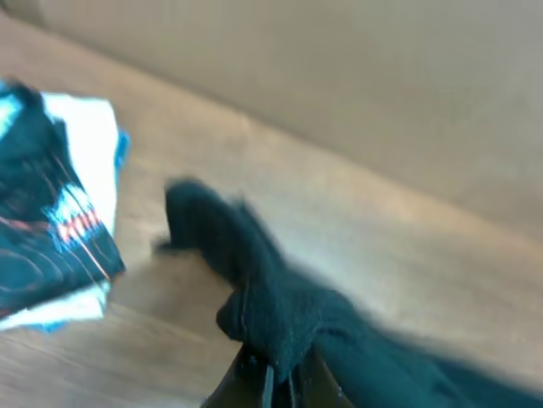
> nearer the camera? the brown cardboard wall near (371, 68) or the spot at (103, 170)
the spot at (103, 170)
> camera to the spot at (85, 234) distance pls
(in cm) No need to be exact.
40 cm
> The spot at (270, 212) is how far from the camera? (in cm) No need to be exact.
59 cm
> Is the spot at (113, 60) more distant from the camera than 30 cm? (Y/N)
Y
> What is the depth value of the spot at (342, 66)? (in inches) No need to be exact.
21 in
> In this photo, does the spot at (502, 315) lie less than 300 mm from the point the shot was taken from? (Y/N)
N
